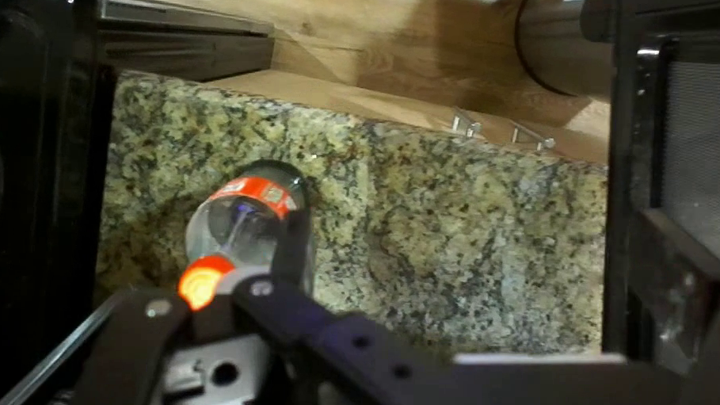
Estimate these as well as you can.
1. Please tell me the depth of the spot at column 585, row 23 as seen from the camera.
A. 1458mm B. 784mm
B
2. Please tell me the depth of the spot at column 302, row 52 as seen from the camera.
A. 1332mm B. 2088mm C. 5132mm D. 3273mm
A
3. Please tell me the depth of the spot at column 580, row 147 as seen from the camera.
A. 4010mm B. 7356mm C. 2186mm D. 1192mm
D
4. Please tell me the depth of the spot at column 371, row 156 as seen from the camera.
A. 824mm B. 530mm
B
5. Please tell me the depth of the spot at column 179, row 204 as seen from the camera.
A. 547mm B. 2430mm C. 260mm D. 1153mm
A
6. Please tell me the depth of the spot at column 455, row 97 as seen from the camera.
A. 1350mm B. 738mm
A
